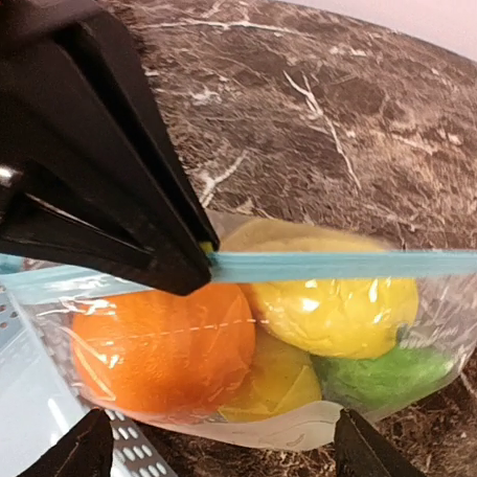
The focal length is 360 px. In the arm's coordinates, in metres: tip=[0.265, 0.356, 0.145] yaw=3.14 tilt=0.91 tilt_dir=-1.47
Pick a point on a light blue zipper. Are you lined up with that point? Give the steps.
Light blue zipper: at (49, 285)
Spot straight below the gripper: (238, 425)
Error right in the picture: about -0.064 m
Error up in the picture: about 0.047 m
Picture right, in the arm's axes = (cos(yaw), sin(yaw)) = (cos(3.14), sin(3.14)) = (-1.000, 0.002)
Picture up, in the arm's axes = (-sin(yaw), cos(yaw)) = (-0.002, -1.000)
Move = error right * picture right + error up * picture up = -0.064 * (-1.000, 0.002) + 0.047 * (-0.002, -1.000) = (0.064, -0.047) m
Target = tip + move = (0.265, 0.356) + (0.064, -0.047) = (0.329, 0.309) m
Distance to move = sqrt(0.064^2 + (-0.047)^2) = 0.079 m
Lined up (within 0.02 m)? 0.079 >= 0.02, so no
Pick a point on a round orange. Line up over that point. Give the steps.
Round orange: at (163, 357)
Spot straight below the gripper: (238, 425)
Error right in the picture: about -0.021 m
Error up in the picture: about 0.023 m
Picture right, in the arm's axes = (cos(yaw), sin(yaw)) = (cos(3.14), sin(3.14)) = (-1.000, 0.002)
Picture up, in the arm's axes = (-sin(yaw), cos(yaw)) = (-0.002, -1.000)
Move = error right * picture right + error up * picture up = -0.021 * (-1.000, 0.002) + 0.023 * (-0.002, -1.000) = (0.021, -0.023) m
Target = tip + move = (0.265, 0.356) + (0.021, -0.023) = (0.286, 0.333) m
Distance to move = sqrt(0.021^2 + (-0.023)^2) = 0.031 m
Lined up to begin with (within 0.02 m)? 0.031 >= 0.02, so no
